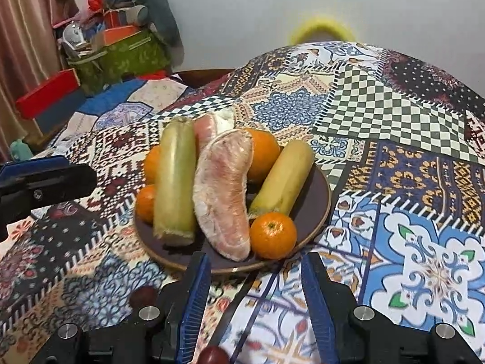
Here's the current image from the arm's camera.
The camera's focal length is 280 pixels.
Suppose the fingers open to 20 mm. Is the tangerine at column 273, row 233 narrow enough to slip between them?
[a] Yes
[b] No

[b] No

In terms of the image's left and right, which way does the long yellow-green fruit at column 175, row 222 go to reach the tangerine?
[a] right
[b] left

[a] right

To get the round dark brown plate at column 310, row 210 over to the long yellow-green fruit at column 175, row 222, would it have to go right or left in the image?
[a] left
[b] right

[a] left

